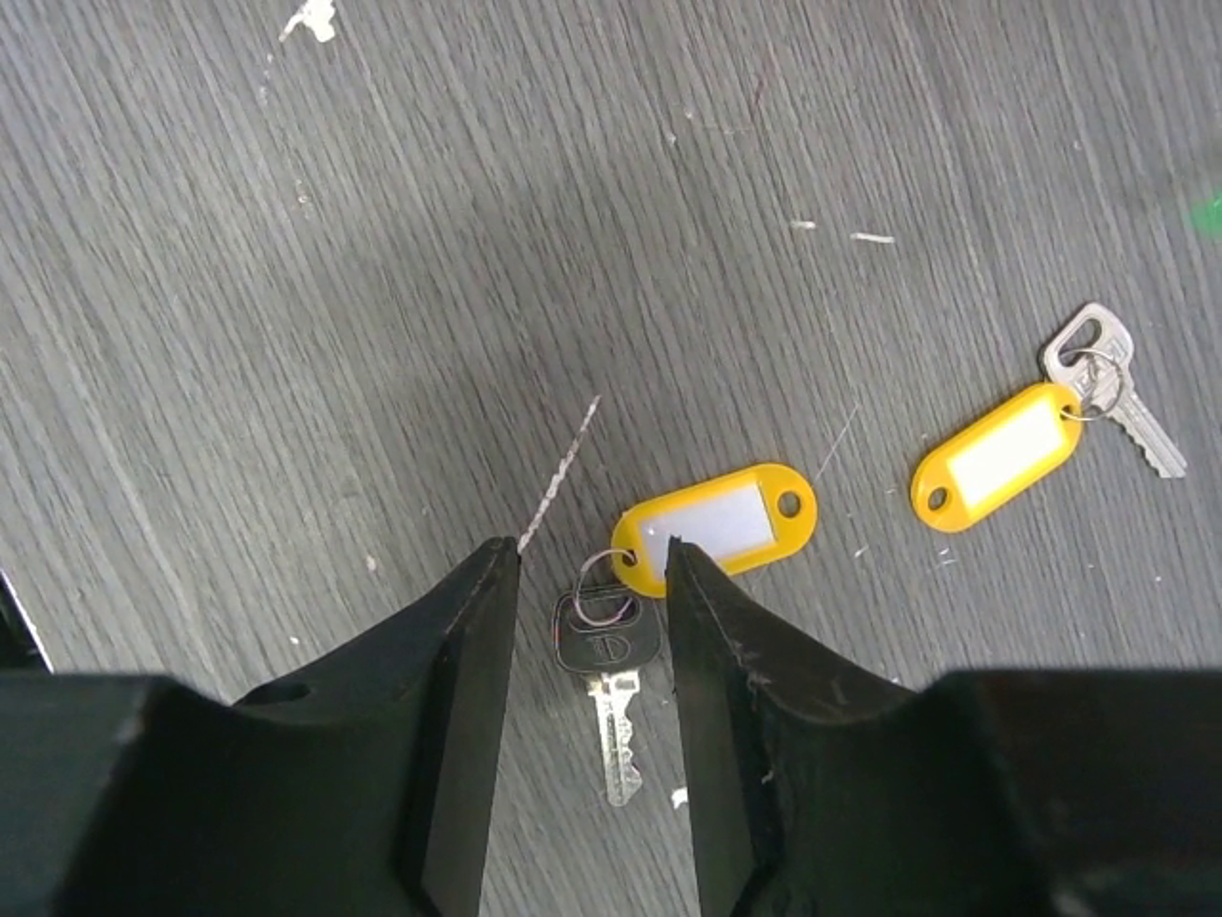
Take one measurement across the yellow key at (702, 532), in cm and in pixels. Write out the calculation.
Real size ≈ 4.9 cm
Edges: (612, 560), (814, 498)
Size in the image = sqrt((814 - 612)^2 + (560 - 498)^2) = 211 px
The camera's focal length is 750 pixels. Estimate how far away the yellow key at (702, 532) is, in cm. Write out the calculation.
Depth = focal length * real size / size in the image = 750 * 4.9 / 211 = 17.4 cm
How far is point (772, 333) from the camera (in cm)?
17.1
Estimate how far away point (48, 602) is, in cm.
15.1
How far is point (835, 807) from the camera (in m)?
0.054
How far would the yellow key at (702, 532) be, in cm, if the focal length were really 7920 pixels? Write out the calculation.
Depth = focal length * real size / size in the image = 7920 * 4.9 / 211 = 183.9 cm
